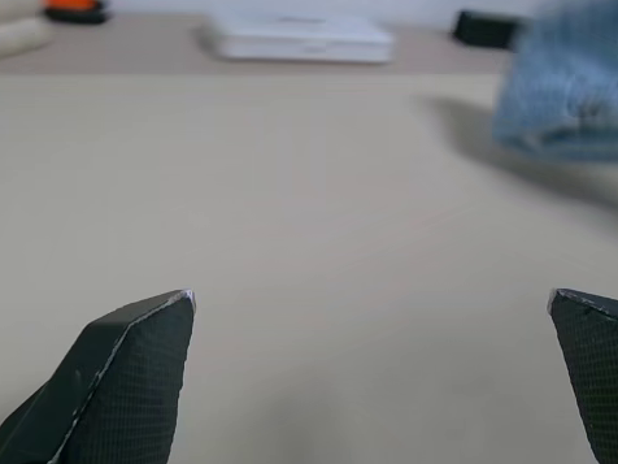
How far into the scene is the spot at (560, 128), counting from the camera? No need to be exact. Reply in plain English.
Relative to the camera, the spot at (560, 128) sits at a depth of 0.32 metres.
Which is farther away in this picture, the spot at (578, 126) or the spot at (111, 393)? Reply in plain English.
Measured from the camera, the farther of the spot at (578, 126) and the spot at (111, 393) is the spot at (578, 126).
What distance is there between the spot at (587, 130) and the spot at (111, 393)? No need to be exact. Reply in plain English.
As the crow flies, the spot at (587, 130) to the spot at (111, 393) is 0.33 metres.
